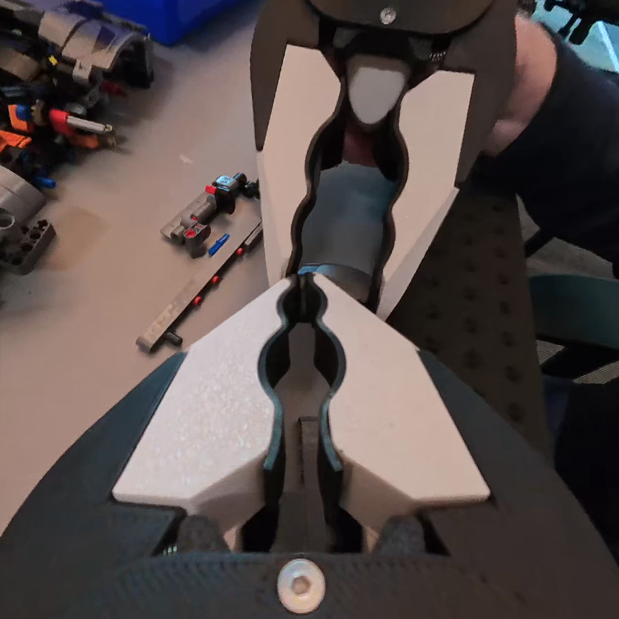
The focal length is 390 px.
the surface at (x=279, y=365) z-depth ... 10.4 cm
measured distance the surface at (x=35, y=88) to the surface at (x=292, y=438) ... 21.3 cm
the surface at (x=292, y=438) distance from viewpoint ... 18.0 cm
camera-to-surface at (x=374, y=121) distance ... 18.1 cm
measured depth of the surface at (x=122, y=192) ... 22.5 cm
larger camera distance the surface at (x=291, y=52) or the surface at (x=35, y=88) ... The surface at (x=35, y=88)
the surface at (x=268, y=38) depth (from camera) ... 15.1 cm
